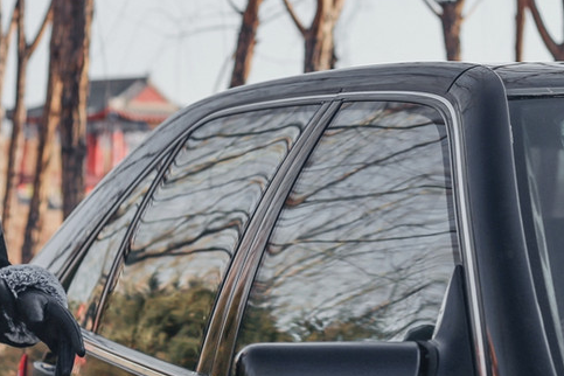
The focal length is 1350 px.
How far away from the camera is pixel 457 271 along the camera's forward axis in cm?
203

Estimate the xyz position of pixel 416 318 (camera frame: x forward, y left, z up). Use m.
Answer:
(2.10, -0.21, -0.20)

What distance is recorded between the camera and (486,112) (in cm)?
217

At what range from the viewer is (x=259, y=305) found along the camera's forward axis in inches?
96.8

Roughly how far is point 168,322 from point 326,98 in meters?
0.57

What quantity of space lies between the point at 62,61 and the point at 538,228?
6080mm

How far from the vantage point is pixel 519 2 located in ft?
32.3

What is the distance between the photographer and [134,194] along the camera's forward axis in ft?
10.5

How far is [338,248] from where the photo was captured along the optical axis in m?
2.36

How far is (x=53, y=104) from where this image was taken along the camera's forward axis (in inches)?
434

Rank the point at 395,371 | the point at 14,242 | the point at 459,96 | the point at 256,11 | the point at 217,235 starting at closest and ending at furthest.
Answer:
the point at 395,371
the point at 459,96
the point at 217,235
the point at 256,11
the point at 14,242

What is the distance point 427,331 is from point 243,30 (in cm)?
705

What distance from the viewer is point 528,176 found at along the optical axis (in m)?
2.10

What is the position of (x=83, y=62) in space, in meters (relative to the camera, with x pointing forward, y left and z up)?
(7.64, 1.13, 0.72)

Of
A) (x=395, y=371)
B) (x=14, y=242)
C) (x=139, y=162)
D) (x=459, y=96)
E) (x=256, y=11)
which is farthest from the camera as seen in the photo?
(x=14, y=242)

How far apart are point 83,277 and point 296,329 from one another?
1.08m

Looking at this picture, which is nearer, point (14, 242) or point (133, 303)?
point (133, 303)

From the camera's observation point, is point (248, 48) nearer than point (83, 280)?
No

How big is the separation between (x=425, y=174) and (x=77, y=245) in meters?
1.36

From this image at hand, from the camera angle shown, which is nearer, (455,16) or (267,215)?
(267,215)

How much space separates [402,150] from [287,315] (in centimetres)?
35

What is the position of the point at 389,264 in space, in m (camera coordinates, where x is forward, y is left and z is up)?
(2.24, -0.18, -0.13)

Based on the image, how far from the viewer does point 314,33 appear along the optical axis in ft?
26.6
